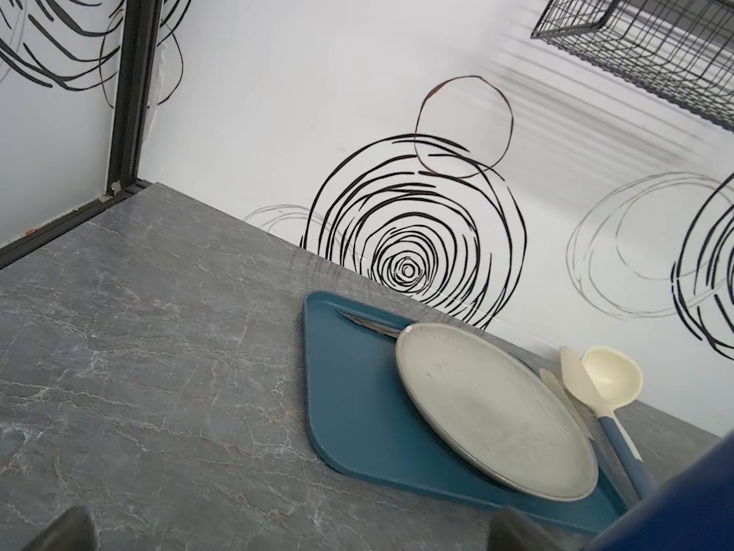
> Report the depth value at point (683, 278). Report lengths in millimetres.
around 635 millimetres
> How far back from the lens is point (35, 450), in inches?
around 7.9 inches
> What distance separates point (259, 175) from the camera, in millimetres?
around 574 millimetres
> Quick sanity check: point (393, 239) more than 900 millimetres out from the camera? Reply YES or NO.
NO
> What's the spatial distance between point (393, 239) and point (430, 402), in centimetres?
around 27.6 centimetres
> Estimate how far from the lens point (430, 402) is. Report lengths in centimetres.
around 38.9 centimetres
